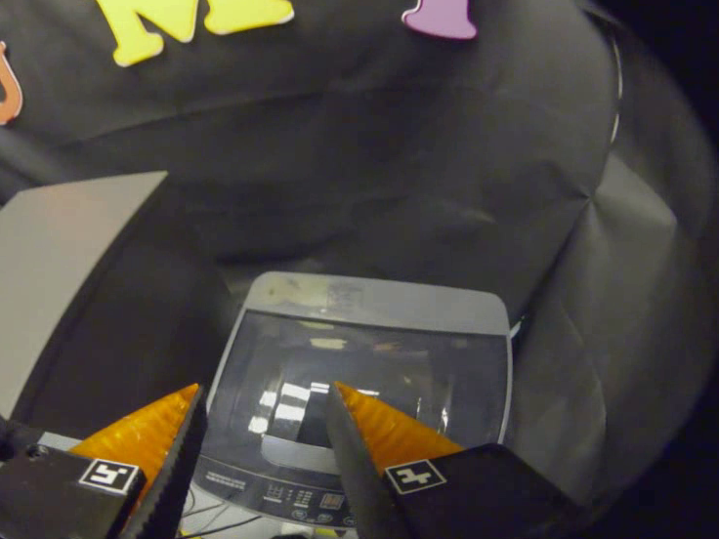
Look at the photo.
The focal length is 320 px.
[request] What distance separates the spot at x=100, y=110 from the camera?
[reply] About 379 millimeters.
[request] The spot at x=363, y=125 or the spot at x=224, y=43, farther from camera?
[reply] The spot at x=363, y=125.
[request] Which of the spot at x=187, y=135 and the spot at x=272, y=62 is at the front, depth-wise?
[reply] The spot at x=272, y=62.
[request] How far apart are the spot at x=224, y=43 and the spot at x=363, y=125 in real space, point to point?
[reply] About 297 millimeters.
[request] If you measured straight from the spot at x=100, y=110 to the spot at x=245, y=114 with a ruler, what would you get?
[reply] About 312 millimeters.
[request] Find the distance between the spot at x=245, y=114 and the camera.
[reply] About 472 millimeters.
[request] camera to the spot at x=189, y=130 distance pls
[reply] About 483 millimeters.
